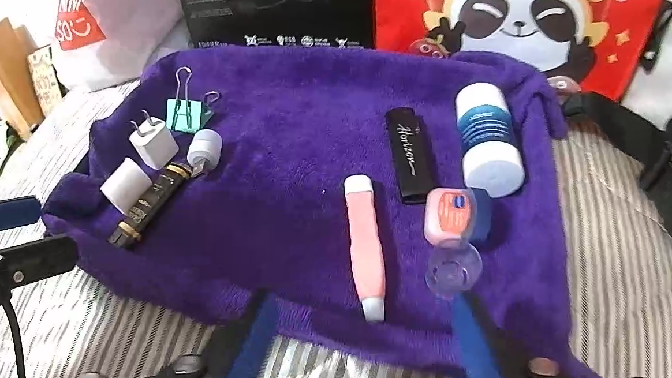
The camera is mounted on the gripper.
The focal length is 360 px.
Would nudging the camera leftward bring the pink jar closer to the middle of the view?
no
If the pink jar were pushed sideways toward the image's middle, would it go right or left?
left
